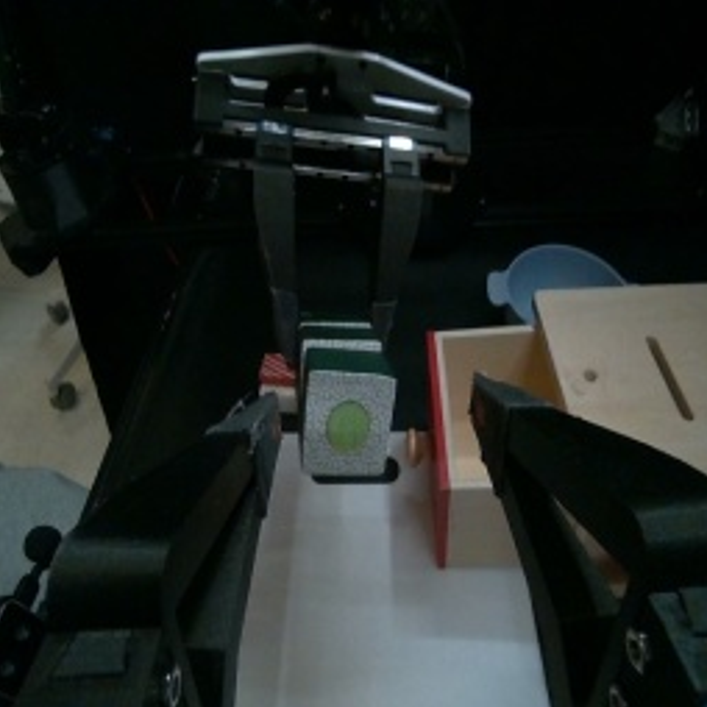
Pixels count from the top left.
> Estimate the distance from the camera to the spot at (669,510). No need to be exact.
~8 cm
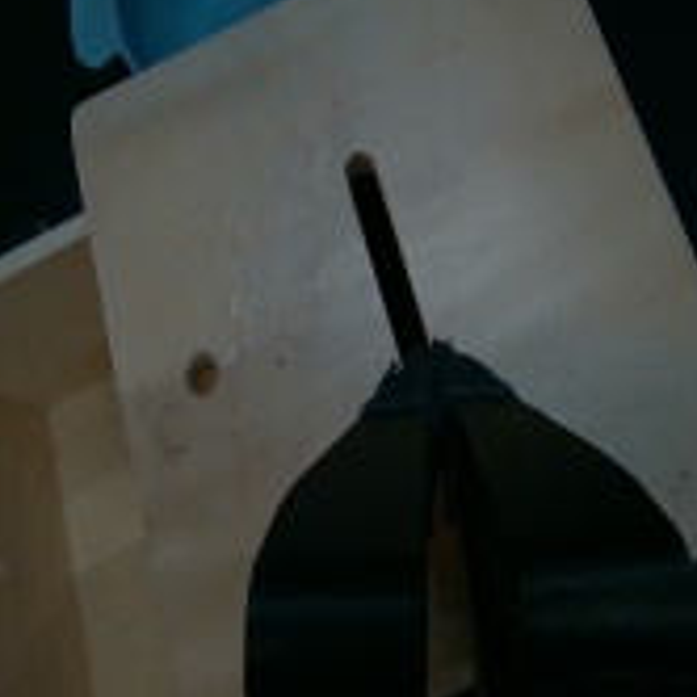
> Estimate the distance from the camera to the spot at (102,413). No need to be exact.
~28 cm
